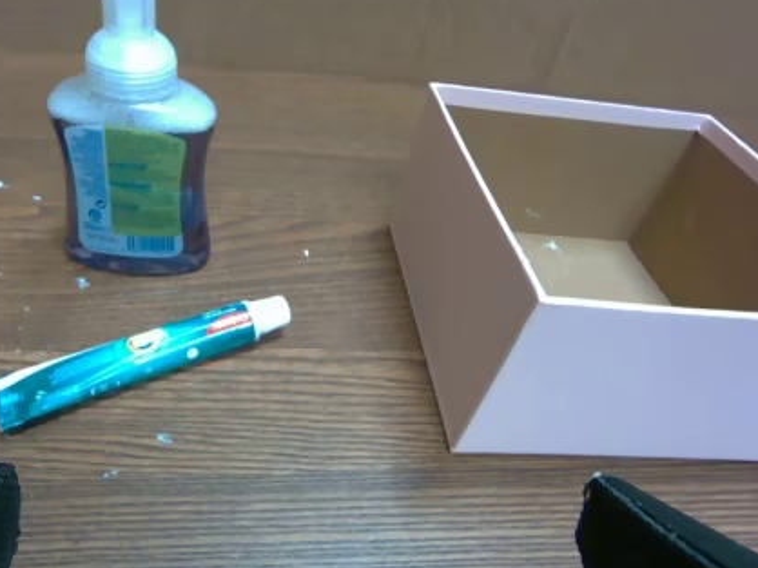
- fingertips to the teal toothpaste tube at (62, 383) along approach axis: 14.9 centimeters
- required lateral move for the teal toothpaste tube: left
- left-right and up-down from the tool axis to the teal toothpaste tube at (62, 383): left 10.5 centimeters, then down 8.4 centimeters
